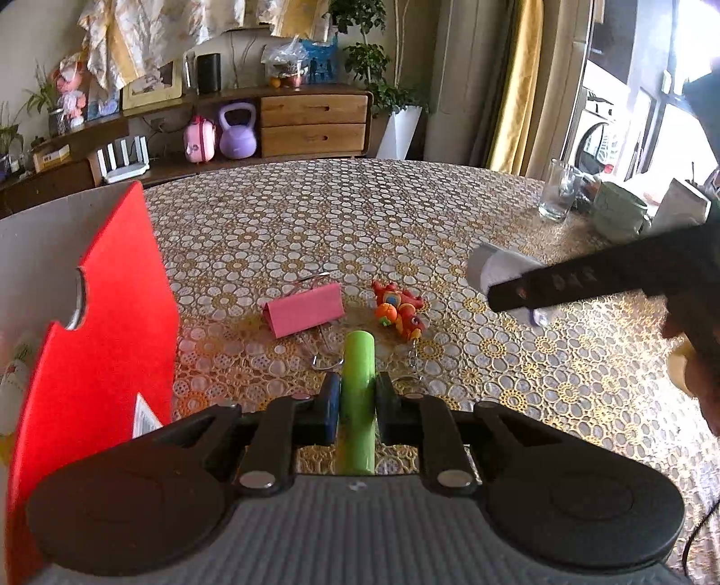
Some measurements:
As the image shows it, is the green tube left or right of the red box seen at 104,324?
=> right
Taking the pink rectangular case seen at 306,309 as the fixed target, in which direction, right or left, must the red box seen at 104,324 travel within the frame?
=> right
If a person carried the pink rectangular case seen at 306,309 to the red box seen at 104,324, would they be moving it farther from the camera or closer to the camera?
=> closer
